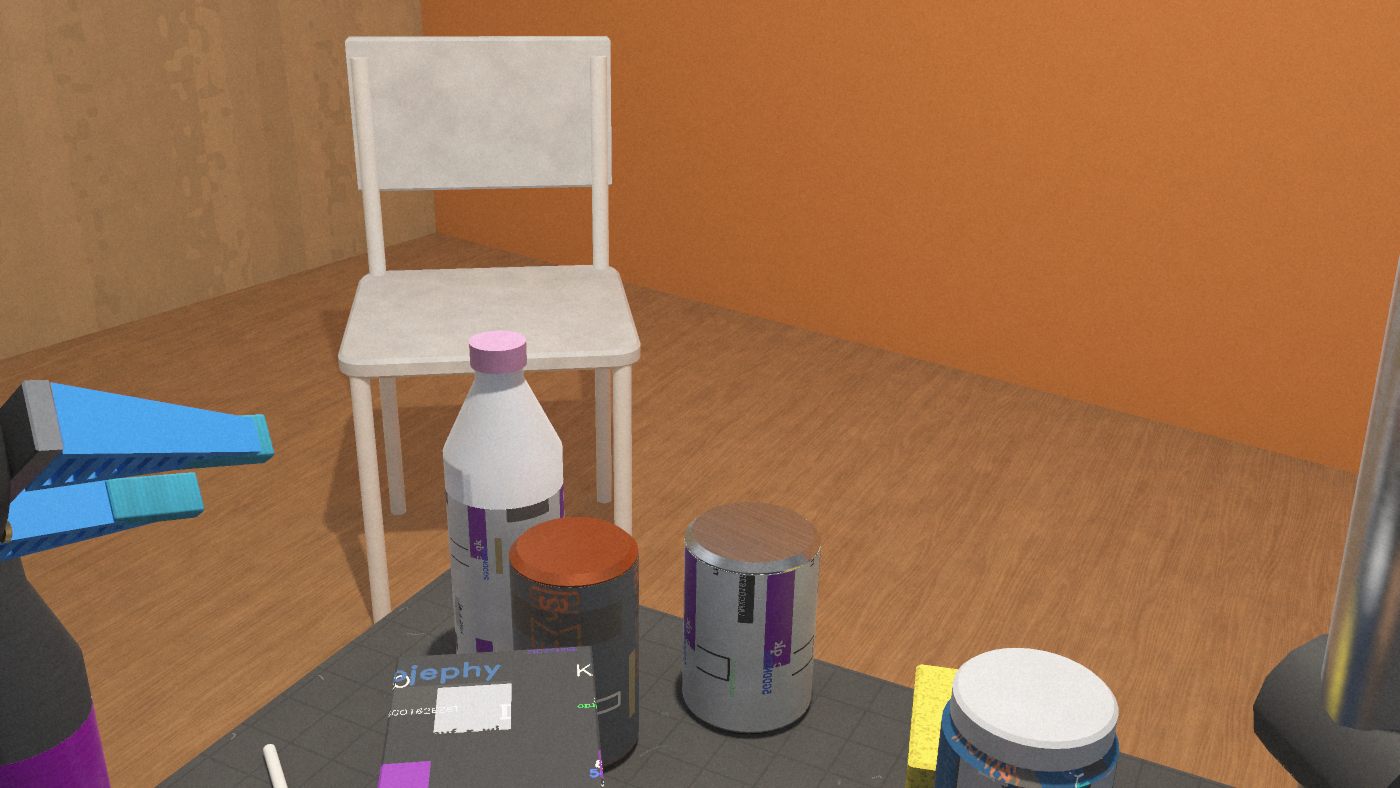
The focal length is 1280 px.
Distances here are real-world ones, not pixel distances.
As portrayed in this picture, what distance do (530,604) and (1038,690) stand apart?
9.78 inches

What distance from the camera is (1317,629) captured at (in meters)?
2.054

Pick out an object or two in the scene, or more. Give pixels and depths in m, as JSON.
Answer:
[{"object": "jar", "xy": [1027, 724], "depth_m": 0.510}]

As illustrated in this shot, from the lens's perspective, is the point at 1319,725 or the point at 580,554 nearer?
the point at 1319,725

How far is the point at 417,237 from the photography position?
3.948 meters

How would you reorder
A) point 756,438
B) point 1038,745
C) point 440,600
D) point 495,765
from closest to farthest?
point 495,765
point 1038,745
point 440,600
point 756,438

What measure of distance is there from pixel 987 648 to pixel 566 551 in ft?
4.838

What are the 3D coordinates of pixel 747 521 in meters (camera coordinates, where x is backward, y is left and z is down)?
(-0.701, -0.026, 0.070)

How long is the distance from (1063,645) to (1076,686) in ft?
5.077

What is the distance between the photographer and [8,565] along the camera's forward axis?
494 millimetres

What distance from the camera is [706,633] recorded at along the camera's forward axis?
68.5 cm

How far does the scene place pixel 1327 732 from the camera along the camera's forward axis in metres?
0.528

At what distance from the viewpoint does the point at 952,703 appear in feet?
1.748

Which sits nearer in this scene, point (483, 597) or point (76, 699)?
point (76, 699)

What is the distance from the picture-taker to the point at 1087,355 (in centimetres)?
283.7

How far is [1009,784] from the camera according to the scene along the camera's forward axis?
50.8 cm

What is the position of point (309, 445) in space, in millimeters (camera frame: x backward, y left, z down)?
(-2603, 796, 105)

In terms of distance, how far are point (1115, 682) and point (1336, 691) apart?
57.87 inches
